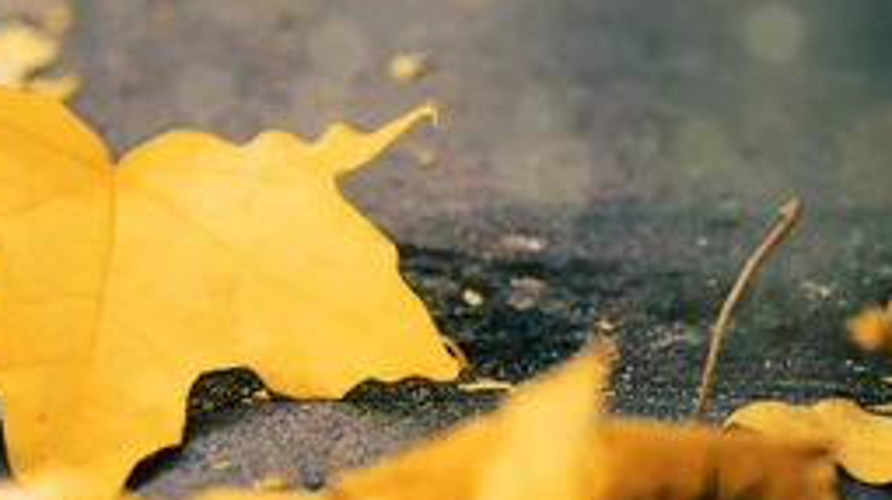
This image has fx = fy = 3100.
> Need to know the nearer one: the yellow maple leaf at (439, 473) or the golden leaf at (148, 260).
the yellow maple leaf
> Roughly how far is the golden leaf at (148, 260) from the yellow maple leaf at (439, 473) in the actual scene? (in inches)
~3 inches
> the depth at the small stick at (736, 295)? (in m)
~0.41 meters
